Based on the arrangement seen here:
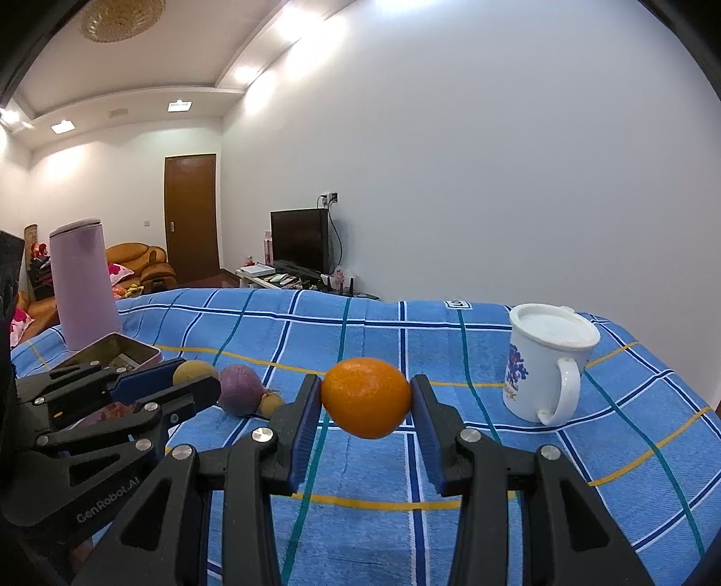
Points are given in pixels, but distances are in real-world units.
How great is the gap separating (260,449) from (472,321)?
1.048 ft

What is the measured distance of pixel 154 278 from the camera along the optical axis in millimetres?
2643

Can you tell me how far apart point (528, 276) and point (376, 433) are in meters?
1.153

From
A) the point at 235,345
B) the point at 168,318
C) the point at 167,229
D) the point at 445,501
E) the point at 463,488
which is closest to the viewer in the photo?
the point at 463,488

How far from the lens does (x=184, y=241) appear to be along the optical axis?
355.2 centimetres

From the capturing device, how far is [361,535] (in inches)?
5.09

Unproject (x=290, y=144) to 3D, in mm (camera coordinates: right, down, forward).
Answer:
(-636, -1440, 2031)

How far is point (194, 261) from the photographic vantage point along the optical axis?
374.6 centimetres

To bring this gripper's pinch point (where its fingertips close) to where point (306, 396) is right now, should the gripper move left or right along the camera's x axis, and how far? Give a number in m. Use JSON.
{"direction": "left", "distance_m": 0.023}

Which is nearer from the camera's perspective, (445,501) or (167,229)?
(445,501)

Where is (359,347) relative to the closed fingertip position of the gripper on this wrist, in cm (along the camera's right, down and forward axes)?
(-0.7, 0.9, 20.7)

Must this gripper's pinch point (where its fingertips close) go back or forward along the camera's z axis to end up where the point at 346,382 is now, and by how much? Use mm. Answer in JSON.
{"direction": "back", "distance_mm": 21}

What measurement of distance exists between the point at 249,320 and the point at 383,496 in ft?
0.968

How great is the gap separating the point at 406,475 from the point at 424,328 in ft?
0.637

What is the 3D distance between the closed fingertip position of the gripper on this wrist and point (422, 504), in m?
0.103

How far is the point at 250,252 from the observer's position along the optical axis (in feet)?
10.023

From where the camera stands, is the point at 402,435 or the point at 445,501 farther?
the point at 402,435

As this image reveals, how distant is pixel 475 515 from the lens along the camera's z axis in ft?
0.151

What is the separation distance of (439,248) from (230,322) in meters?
1.142

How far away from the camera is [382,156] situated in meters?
1.409

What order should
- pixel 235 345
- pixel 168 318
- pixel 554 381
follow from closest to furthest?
pixel 554 381 → pixel 235 345 → pixel 168 318

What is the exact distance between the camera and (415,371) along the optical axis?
314 mm

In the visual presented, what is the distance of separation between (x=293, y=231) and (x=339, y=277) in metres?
0.597

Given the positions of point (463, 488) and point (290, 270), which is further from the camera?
point (290, 270)

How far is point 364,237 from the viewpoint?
1.656 metres

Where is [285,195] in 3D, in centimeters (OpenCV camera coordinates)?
(-70.2, -102.1, 223.7)

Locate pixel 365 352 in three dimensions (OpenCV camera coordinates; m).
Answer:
(0.002, 0.050, 0.333)
